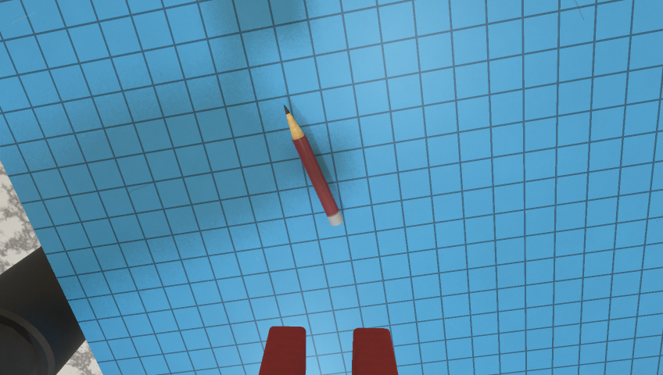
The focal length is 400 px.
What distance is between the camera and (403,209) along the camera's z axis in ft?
0.902

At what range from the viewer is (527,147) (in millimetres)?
258

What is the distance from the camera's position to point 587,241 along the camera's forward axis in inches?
11.04

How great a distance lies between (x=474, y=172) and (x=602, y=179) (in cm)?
8.4

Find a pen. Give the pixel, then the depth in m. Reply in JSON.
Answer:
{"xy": [314, 171], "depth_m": 0.257}

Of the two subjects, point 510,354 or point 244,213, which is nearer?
point 244,213

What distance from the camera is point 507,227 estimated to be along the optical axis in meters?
0.278

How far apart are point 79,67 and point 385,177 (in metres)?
0.203

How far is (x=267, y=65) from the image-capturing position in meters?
0.244

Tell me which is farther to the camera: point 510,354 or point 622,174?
point 510,354

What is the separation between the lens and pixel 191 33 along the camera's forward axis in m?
0.238

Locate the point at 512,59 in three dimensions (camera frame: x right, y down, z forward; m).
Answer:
(0.108, -0.076, 0.240)

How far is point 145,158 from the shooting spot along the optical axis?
0.266 metres

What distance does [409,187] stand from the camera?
269 mm

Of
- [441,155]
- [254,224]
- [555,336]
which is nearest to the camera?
[441,155]

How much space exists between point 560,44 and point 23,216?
4.193 feet

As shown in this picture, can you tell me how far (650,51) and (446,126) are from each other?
4.85 inches

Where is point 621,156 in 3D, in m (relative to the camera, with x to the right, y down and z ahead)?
(0.187, -0.020, 0.259)
